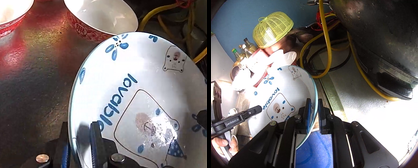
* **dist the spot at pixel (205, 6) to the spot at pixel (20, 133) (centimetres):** 49.7
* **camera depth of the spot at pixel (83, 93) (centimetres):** 12.0
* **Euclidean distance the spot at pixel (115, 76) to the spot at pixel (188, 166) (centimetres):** 13.3
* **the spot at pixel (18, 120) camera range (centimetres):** 14.8
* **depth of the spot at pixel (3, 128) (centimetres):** 13.7
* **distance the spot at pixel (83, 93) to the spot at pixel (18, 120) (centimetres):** 8.2
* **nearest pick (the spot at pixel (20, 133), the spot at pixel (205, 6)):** spot at pixel (20, 133)
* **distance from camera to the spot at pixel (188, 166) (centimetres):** 15.3
